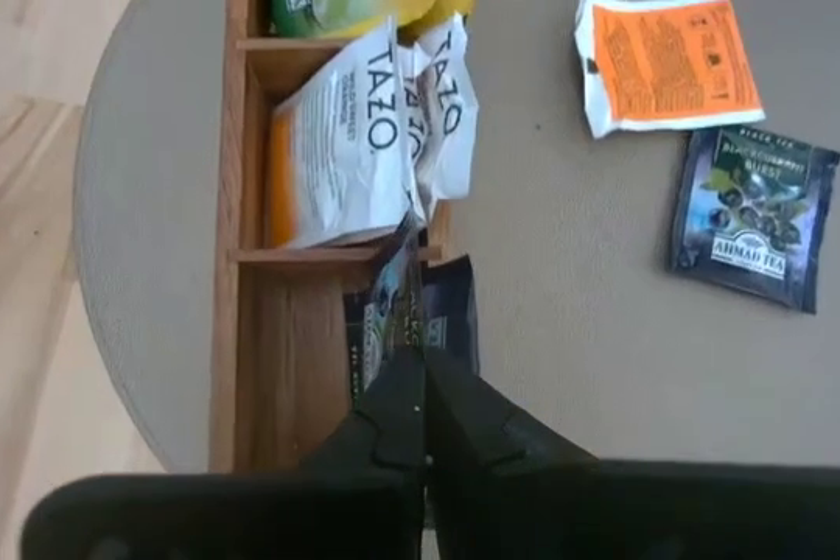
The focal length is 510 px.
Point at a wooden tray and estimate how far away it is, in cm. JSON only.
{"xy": [280, 363], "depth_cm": 20.2}
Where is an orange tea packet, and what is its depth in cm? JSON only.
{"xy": [668, 78], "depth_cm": 22.4}
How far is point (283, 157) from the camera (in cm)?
19.4
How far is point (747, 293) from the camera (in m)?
0.21
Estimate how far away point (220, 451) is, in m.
0.16
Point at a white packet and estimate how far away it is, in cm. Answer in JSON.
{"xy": [339, 189], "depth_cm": 16.5}
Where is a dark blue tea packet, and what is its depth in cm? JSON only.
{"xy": [755, 195], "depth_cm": 21.6}
